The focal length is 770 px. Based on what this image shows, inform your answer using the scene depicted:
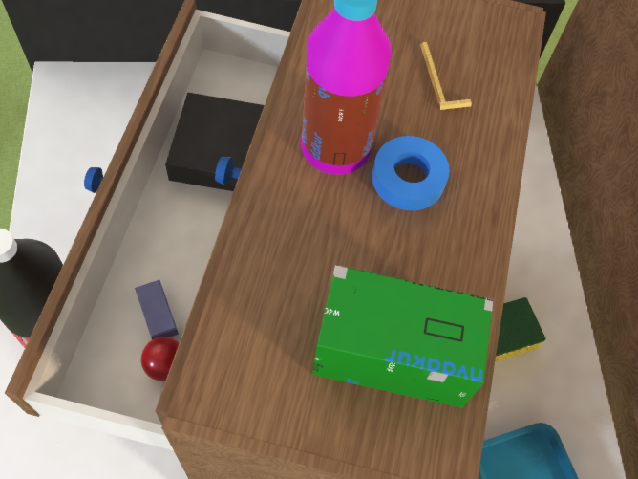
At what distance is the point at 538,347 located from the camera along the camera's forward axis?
1.072m

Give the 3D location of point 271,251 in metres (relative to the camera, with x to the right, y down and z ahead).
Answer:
(-0.040, 0.010, 0.646)

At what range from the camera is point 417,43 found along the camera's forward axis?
759 mm

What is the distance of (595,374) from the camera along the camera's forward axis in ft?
3.498

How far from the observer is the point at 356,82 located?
56.9cm

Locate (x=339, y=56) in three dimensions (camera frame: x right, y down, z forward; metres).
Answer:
(0.015, -0.133, 0.557)

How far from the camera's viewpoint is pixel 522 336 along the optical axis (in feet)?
3.431

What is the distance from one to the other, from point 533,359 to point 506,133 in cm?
46.3

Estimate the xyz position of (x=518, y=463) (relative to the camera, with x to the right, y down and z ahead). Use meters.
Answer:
(0.261, 0.293, 1.002)

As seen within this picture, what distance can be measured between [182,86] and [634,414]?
0.750 meters

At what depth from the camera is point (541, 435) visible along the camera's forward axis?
1020mm

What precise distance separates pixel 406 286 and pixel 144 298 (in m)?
0.323

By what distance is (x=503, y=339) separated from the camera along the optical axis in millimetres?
1042

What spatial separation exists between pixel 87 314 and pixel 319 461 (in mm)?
323

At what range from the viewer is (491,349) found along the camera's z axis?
2.024 feet

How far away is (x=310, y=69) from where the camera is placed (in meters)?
0.584

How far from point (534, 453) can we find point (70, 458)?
0.598 metres
